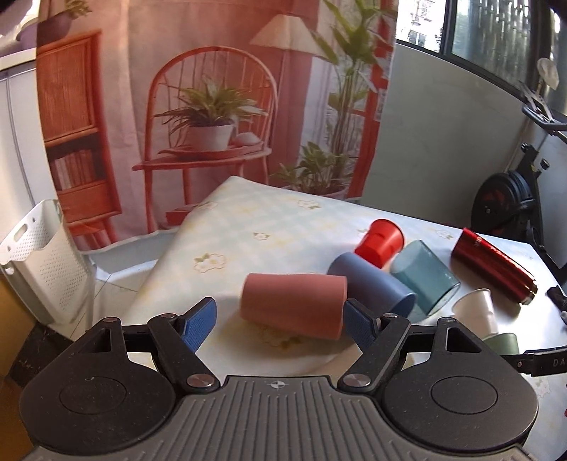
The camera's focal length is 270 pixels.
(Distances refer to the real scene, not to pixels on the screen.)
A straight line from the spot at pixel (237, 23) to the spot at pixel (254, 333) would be 766 mm long.
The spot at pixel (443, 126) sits 1142 mm from the camera.
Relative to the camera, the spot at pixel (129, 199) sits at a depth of 733 mm.
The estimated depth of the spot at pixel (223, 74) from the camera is 642 mm.
